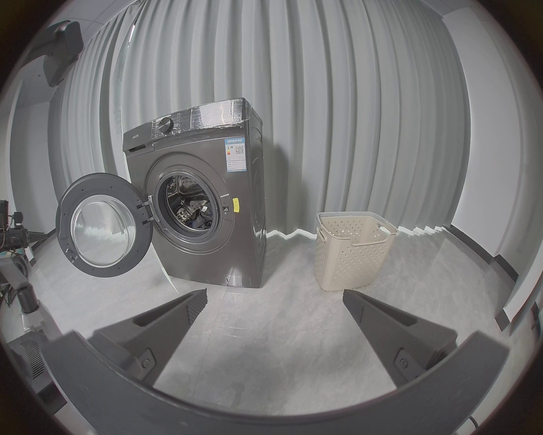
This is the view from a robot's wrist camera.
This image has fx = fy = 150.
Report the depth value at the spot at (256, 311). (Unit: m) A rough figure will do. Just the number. 0.62
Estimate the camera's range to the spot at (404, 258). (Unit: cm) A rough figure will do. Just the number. 85
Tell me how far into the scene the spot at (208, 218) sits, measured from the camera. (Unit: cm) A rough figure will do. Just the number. 69
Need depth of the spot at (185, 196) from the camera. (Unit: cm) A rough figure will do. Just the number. 85
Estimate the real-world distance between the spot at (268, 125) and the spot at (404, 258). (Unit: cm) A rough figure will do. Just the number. 138
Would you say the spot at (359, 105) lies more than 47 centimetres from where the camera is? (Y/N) Y
